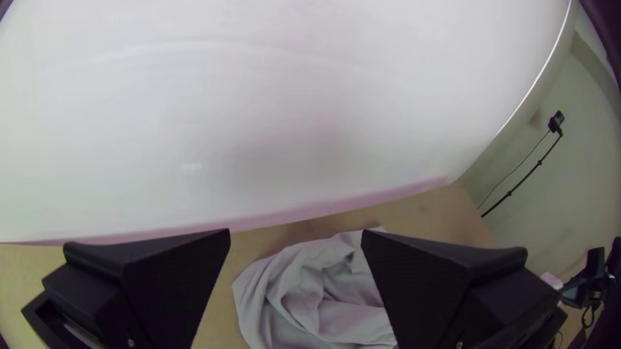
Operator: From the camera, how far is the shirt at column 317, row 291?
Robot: Roughly 26.7 centimetres from the viewpoint.
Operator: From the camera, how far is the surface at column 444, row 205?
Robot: Roughly 48.5 centimetres from the viewpoint.
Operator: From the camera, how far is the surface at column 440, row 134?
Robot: Roughly 35.8 centimetres from the viewpoint.
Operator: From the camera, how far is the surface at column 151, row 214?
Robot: Roughly 20.8 centimetres from the viewpoint.
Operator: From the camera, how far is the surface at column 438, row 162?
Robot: Roughly 46.1 centimetres from the viewpoint.
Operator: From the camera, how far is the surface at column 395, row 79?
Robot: Roughly 20.9 centimetres from the viewpoint.
